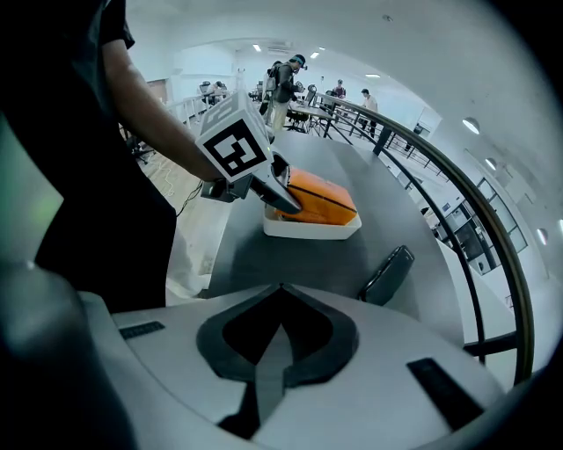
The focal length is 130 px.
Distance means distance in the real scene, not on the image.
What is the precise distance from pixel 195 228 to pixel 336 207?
4.206 feet

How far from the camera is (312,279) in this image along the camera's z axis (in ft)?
0.826

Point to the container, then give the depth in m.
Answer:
(312, 229), 0.274 m

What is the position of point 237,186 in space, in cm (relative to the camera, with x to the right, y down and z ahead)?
(-6.0, -4.8, 17.2)

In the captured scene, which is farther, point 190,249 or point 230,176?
point 190,249

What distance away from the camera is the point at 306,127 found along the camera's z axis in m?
2.898

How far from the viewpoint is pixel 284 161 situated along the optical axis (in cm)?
24.9

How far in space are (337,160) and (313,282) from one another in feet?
1.899

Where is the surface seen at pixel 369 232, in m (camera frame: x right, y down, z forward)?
(0.249, 0.029, 0.343)

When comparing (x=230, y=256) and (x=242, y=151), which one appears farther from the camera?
(x=230, y=256)

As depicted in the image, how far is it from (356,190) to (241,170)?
456 millimetres

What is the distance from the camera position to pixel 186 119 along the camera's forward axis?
276.7 centimetres

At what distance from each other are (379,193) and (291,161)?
389 millimetres

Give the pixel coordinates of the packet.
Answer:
(327,199)

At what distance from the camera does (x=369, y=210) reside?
0.401 meters

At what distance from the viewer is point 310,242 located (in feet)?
0.997

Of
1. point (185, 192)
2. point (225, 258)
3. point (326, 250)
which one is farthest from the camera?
point (185, 192)

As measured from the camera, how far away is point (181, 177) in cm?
151.6

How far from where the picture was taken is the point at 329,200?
23.4 centimetres
